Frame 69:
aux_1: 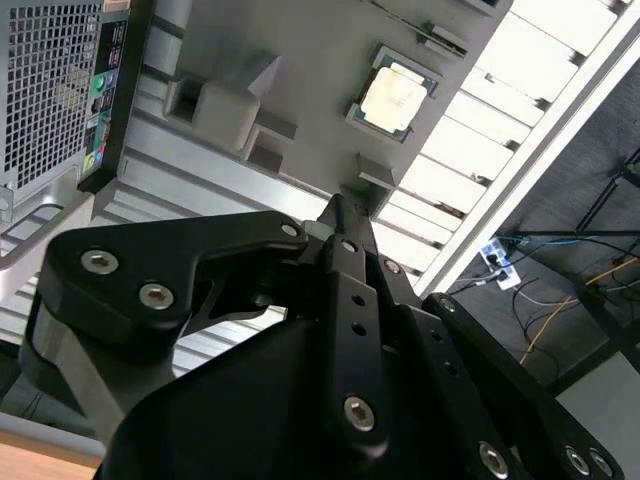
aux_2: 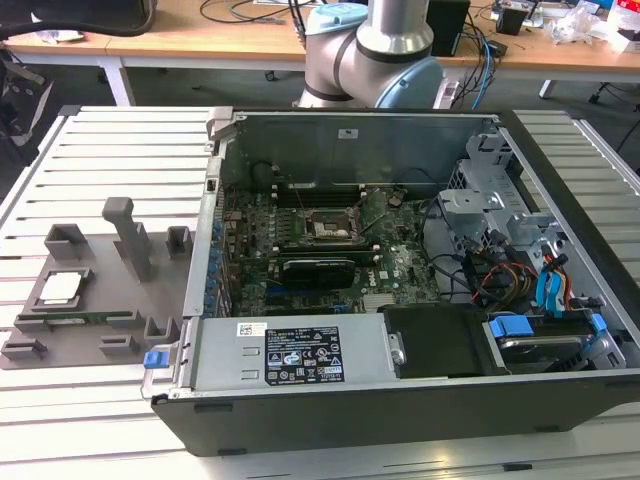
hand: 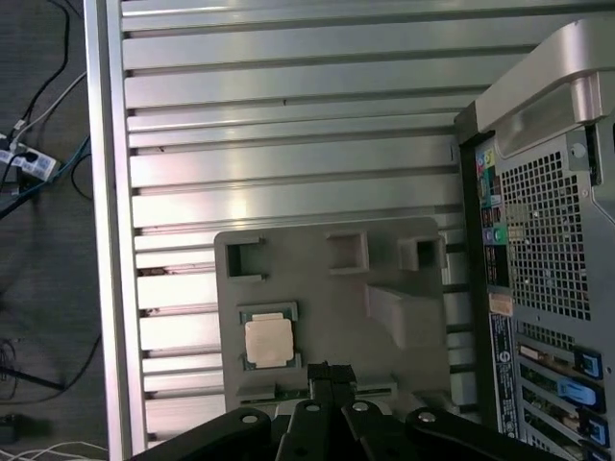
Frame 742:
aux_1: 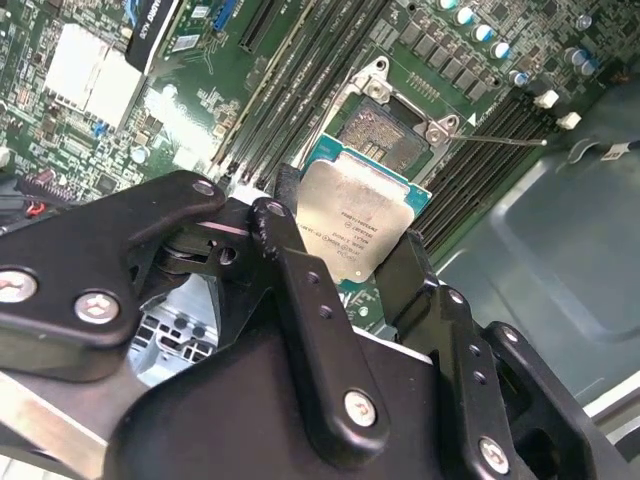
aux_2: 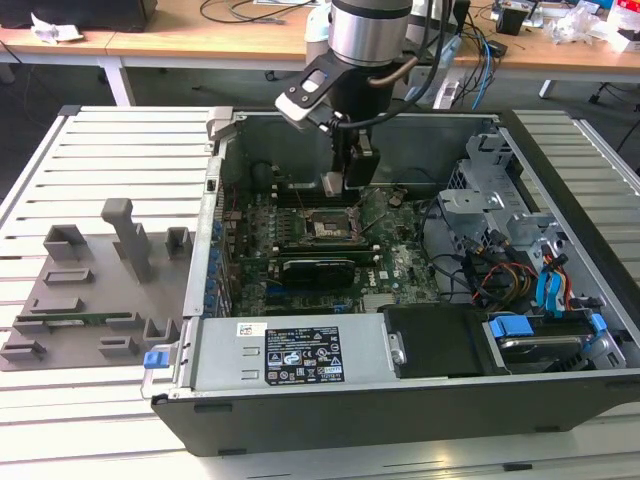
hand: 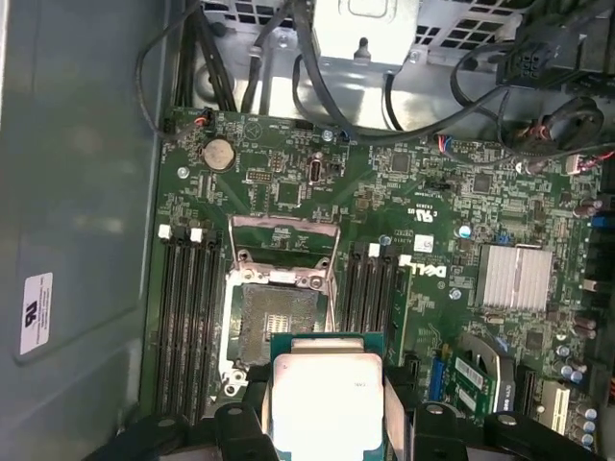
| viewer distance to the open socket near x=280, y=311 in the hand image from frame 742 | 0.262m |
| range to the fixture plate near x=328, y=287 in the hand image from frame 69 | 0.365m |
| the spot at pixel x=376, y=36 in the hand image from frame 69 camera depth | 0.382m |
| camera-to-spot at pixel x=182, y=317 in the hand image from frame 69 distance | 0.367m |
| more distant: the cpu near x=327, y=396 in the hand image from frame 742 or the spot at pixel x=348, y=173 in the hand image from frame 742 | The spot at pixel x=348, y=173 in the hand image from frame 742 |
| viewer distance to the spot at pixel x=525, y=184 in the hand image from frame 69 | 0.290m |
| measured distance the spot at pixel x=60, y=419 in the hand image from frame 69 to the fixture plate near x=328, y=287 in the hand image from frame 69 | 1.231m |
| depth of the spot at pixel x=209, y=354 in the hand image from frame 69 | 0.366m |
